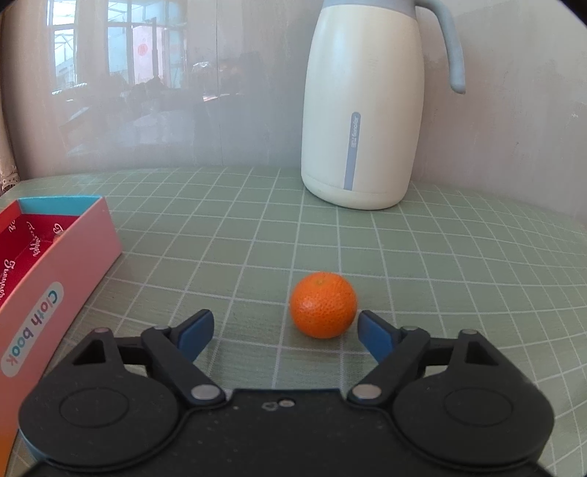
The small round orange mandarin near [322, 304] and the green checked tablecloth near [440, 256]: which of them is farther from the lens?
green checked tablecloth
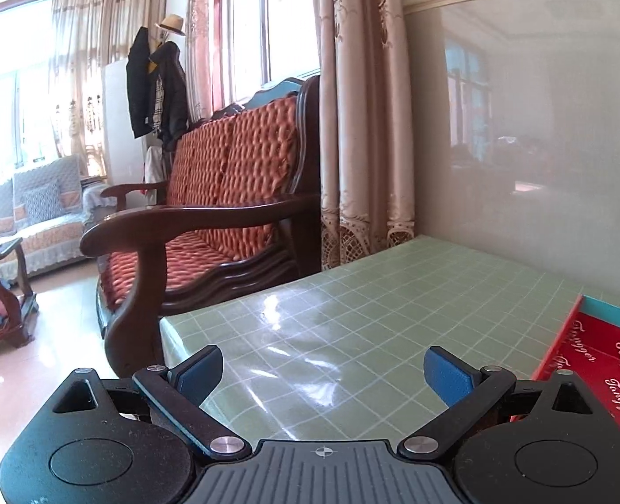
The curtain near [360, 119] and pixel [52, 292]: which of them is farther from the lens?
pixel [52, 292]
